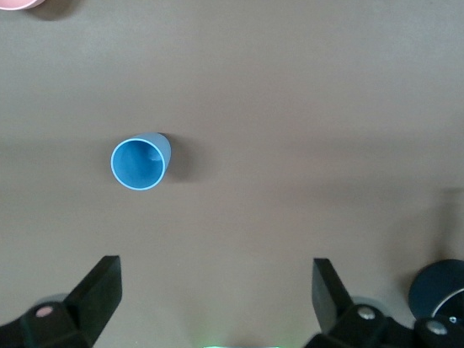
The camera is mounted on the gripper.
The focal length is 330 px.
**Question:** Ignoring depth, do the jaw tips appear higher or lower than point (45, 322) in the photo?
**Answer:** Higher.

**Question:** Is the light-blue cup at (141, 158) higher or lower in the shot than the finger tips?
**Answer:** Higher.

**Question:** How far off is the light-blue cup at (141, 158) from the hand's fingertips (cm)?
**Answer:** 42.2 cm.

